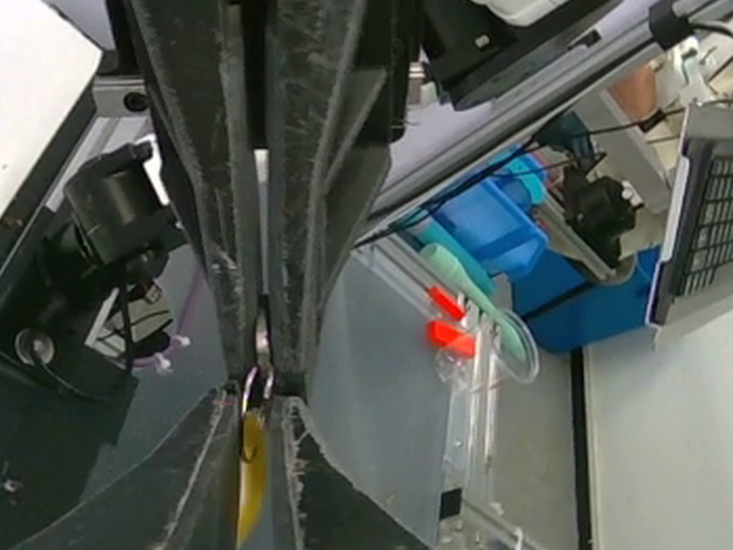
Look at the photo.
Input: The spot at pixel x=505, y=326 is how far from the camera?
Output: about 1.100 m
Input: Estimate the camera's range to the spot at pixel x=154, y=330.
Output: about 0.687 m
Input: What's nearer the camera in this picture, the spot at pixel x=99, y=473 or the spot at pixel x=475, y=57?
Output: the spot at pixel x=475, y=57
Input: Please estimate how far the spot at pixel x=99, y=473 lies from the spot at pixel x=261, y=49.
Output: about 0.515 m
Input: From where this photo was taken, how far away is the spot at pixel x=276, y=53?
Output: about 0.146 m
